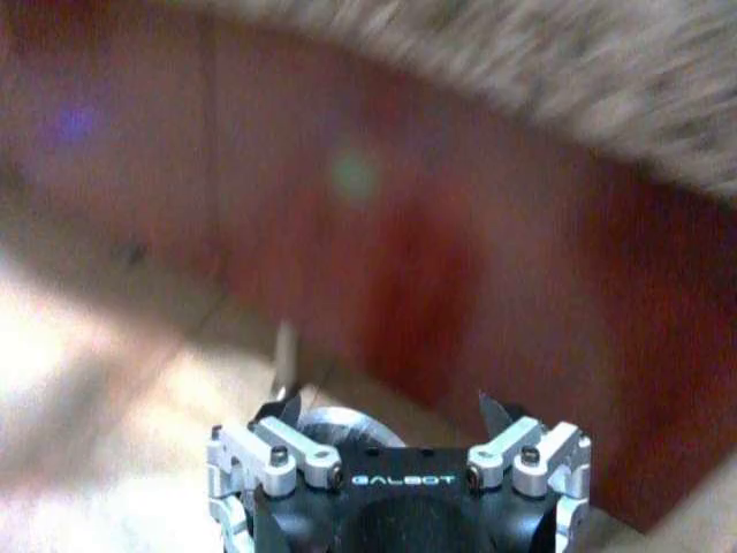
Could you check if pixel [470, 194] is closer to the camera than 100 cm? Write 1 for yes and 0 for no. 1
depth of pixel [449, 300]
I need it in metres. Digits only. 0.532
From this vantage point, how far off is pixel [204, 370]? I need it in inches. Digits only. 31.6
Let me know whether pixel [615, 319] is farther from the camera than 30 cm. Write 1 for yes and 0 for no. 1
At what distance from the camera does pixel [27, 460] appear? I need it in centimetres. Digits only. 62.5
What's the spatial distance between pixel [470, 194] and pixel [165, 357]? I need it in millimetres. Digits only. 684
